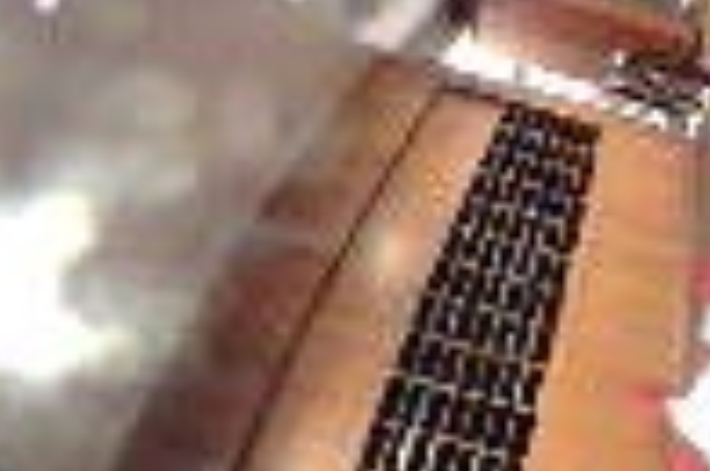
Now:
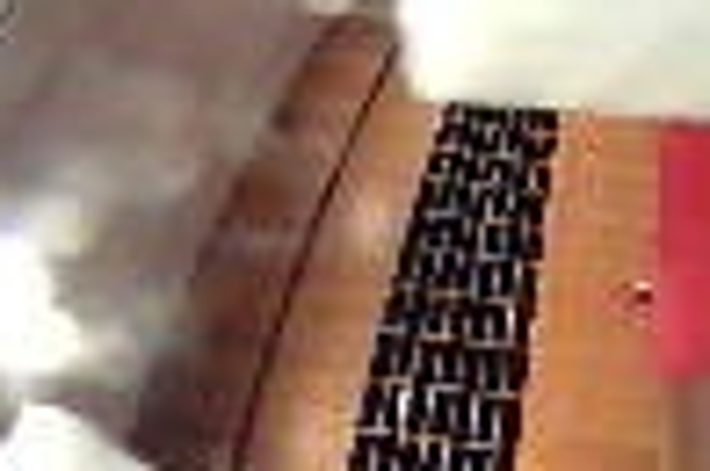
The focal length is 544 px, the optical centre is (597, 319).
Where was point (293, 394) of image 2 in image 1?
[296, 427]
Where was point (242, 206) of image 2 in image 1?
[267, 230]
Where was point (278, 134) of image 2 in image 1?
[313, 163]
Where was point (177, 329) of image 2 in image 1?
[185, 344]
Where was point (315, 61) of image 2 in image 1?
[359, 95]
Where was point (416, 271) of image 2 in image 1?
[433, 319]
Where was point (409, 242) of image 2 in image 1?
[430, 289]
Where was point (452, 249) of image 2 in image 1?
[472, 301]
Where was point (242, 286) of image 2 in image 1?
[256, 309]
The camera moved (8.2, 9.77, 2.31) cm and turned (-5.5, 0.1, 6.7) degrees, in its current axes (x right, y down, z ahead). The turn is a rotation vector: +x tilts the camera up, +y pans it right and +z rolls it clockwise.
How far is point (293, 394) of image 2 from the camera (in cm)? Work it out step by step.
In image 1: (296, 427)
Lens distortion: too large to triangulate
Estimated depth ≈ 268.5 cm
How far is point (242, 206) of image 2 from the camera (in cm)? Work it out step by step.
In image 1: (267, 230)
Lens distortion: too large to triangulate
Estimated depth ≈ 304.8 cm
